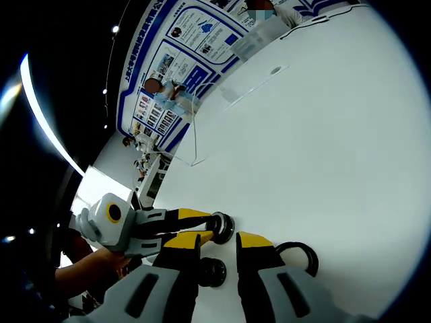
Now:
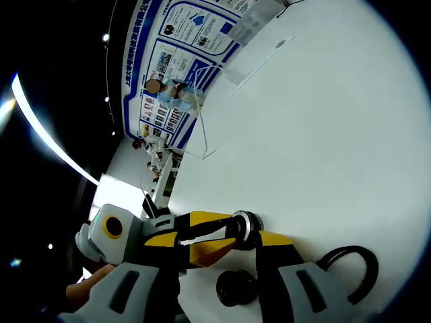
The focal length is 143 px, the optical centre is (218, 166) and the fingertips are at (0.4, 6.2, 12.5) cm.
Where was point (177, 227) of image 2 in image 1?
[167, 219]
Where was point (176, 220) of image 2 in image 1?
[167, 213]
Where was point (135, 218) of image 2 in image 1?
[130, 208]
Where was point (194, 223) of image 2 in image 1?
[182, 217]
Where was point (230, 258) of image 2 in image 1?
[208, 249]
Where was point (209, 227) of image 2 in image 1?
[193, 222]
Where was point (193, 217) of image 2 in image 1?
[181, 212]
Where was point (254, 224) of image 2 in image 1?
[227, 222]
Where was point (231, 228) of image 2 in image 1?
[210, 224]
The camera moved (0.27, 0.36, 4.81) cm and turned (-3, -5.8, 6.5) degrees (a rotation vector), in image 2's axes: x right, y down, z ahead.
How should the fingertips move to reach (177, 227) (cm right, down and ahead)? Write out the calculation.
Match in image 1: (167, 219)
Lens distortion: too large to triangulate
Depth ≈ 15.1 cm
Right of the camera ≈ -4.8 cm
Down from the camera ≈ 7.0 cm
From the fingertips = (right, down, depth) − fingertips = (-4.8, 7.0, 15.1) − (0.4, 6.2, 12.5) = (-5.2, 0.8, 2.6) cm
Between the fingers? no
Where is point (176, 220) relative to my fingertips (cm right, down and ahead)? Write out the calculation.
Match in image 1: (167, 213)
Lens distortion: small
Corrected for the turn = (167, 213) rotated by (3, 5.8, -6.5) degrees = (188, 208)
Disparity in x = 188 − 176 = 12 px
Pixels from centre = 188 − 218 = -30 px
Depth = (focal length × move right − pixels from centre × move ahead) / disparity = (143 × 0.27 − (-30) × 4.81) / 12 = (38.61 − (-144.3)) / 12 = 182.91 / 12 = 15.2 cm
Right of the camera ≈ -4.8 cm
Down from the camera ≈ 6.2 cm
From the fingertips = (right, down, depth) − fingertips = (-4.8, 6.2, 15.2) − (0.4, 6.2, 12.5) = (-5.2, 0.0, 2.7) cm
Between the fingers? no
